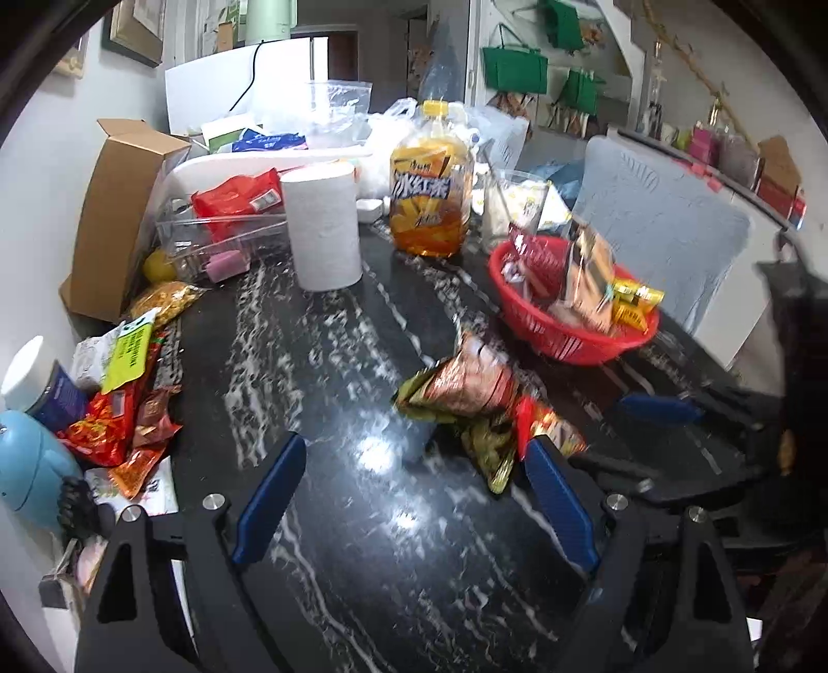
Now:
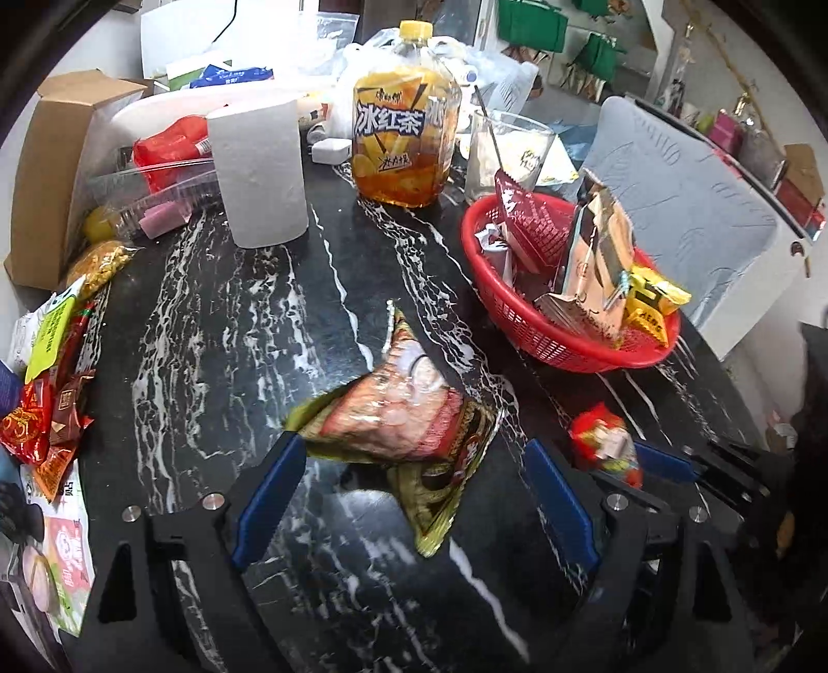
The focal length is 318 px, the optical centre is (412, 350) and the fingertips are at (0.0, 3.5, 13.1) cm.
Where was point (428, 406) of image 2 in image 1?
[493, 373]
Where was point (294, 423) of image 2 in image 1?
[404, 393]
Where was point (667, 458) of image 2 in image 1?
[669, 405]
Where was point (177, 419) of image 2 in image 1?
[277, 418]
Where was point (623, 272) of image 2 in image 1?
[608, 284]
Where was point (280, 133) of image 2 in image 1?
[346, 196]
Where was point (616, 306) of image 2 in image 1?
[605, 309]
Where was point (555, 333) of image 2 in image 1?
[563, 330]
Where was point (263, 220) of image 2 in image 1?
[328, 268]
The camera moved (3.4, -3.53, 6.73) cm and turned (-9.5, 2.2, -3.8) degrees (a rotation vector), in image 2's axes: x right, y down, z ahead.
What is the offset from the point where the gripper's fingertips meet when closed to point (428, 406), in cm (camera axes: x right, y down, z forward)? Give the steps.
In image 1: (493, 373)
Lens distortion: small
Corrected for the turn = (493, 373) rotated by (9.5, -2.2, 3.8) degrees = (480, 325)
Disparity in y = 325 - 406 = -81 px
Pixels from centre = 325 - 350 = -25 px
Depth = (focal length * move down - pixels from centre * move ahead) / disparity = (318 * (-3.53) - (-25) * 6.73) / (-81) = (-1122.54 - (-168.25)) / (-81) = -954.29 / (-81) = 11.8 cm
Right of the camera = (x - centre x) * depth / focal length = (428 - 412) * 11.8 / 318 = 0.6 cm
Down from the camera = (y - centre y) * depth / focal length = (406 - 350) * 11.8 / 318 = 2.1 cm
From the fingertips = (right, down, depth) - fingertips = (0.6, 2.1, 11.8) - (0.0, 3.5, 13.1) = (0.6, -1.4, -1.3) cm
Would closing now pinch that exact spot? maybe
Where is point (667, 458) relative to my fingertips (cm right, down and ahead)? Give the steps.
In image 1: (669, 405)
Lens distortion: too large to triangulate
Depth: about 12.6 cm
Right of the camera: about 14.1 cm
Down from the camera: about 6.0 cm
From the fingertips = (right, down, depth) - fingertips = (14.1, 6.0, 12.6) - (0.0, 3.5, 13.1) = (14.1, 2.5, -0.5) cm
Would closing now pinch that exact spot? no
